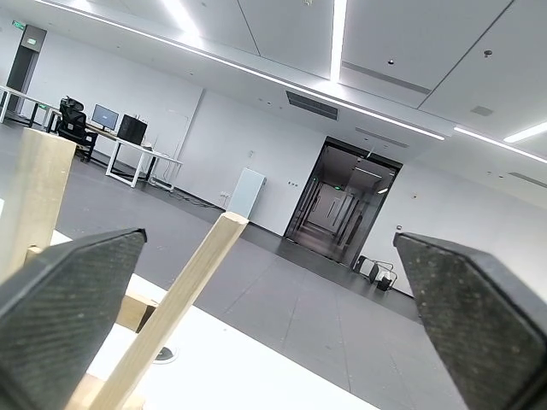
Please tell me the depth of the point at (457, 341) as seen from the camera. (Unit: metres) Format: JSON
Answer:
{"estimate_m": 0.064}
what depth is the point at (45, 169) at
(Unit: metres) Format: JSON
Answer:
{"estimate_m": 0.215}
Quick one: the point at (429, 294) or the point at (225, 331), which is farther out from the camera? Format: JSON
Answer:
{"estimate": "point at (225, 331)"}
